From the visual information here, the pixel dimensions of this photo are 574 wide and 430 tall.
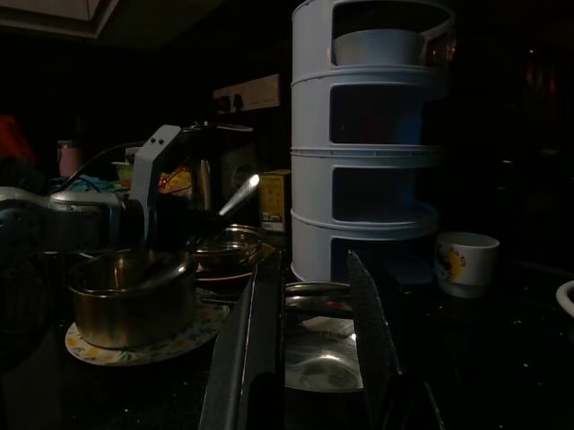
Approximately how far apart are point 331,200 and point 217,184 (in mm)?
395

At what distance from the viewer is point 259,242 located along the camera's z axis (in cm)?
66.6

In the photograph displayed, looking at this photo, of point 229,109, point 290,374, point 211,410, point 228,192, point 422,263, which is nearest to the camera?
point 211,410

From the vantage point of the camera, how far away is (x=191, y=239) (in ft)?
1.392

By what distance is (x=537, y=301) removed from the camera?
0.503m

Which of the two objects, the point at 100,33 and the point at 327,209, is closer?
the point at 327,209

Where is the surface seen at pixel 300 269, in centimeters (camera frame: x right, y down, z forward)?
(2.6, 9.7, 57.8)

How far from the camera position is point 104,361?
0.373 meters

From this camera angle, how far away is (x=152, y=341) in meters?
0.401

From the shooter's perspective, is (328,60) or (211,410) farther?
(328,60)

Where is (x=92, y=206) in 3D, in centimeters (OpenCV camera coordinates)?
(-18.5, -0.2, 34.9)

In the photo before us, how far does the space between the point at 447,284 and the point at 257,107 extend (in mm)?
685

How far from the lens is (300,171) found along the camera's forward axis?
55.1 centimetres

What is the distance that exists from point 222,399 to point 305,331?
0.311 m

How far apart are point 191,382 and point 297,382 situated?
0.114 meters

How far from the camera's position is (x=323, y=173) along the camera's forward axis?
20.07 inches

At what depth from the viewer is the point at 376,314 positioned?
0.080m

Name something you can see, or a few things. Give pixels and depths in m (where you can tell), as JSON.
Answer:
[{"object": "steel bowl", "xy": [125, 305], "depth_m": 0.380}, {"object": "spoon", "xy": [239, 193]}]
